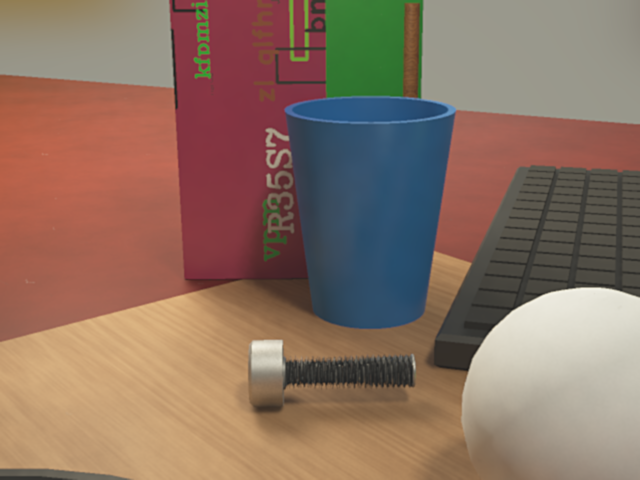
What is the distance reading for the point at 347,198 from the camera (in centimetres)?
37.0

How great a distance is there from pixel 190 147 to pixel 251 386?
15.5 centimetres

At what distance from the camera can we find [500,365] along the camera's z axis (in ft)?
0.761

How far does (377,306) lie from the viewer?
0.387 meters

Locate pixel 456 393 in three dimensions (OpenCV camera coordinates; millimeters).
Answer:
(49, 55, 334)

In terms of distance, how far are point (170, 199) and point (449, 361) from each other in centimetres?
30.0

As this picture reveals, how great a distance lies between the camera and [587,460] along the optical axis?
215 mm

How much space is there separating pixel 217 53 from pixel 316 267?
10.8cm

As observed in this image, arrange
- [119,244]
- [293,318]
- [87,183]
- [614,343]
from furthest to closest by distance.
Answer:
[87,183] > [119,244] > [293,318] > [614,343]

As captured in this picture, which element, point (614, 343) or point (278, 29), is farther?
point (278, 29)

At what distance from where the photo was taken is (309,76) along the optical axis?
42.3 cm

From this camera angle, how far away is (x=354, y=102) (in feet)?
1.379

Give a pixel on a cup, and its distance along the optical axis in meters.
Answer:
(369, 203), 0.369 meters

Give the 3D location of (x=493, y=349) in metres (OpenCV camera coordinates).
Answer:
(0.044, 0.028, 0.238)

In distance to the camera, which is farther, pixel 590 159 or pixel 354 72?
pixel 354 72

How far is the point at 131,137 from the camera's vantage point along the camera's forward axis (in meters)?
0.810

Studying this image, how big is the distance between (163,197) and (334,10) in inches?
45.11

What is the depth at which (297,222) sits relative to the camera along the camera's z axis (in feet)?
1.454
